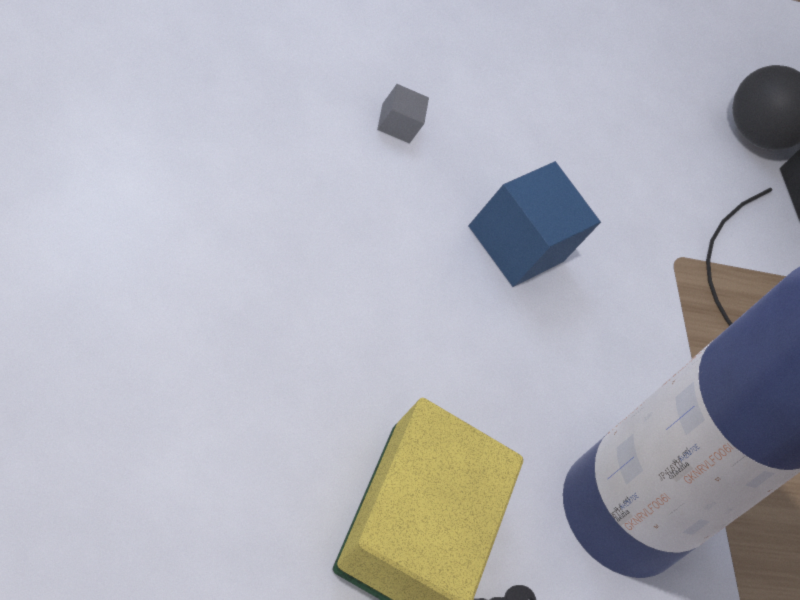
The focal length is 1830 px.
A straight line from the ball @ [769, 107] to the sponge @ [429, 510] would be 47.4cm long.
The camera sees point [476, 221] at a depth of 121.3cm.
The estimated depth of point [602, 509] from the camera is 110.0cm.
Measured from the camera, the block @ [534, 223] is 117.5cm away.
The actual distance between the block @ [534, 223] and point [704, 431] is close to 21.7cm.
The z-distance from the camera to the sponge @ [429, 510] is 104.0cm.
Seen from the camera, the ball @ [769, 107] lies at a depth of 134.4cm.
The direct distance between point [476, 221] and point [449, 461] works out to 20.9cm.
